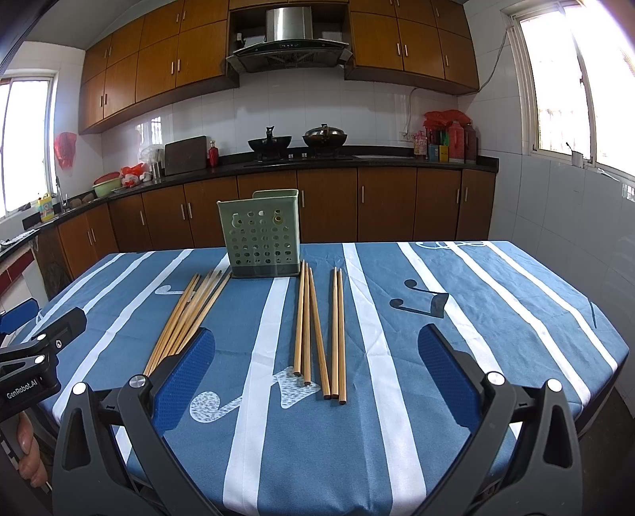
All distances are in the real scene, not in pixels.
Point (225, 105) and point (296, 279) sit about 201cm from each other.
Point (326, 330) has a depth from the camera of 31cm.
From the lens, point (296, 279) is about 43cm away.
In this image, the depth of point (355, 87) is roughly 172cm.
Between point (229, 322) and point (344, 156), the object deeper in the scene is point (344, 156).
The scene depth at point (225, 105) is 171cm.
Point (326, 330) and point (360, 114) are 205cm apart.
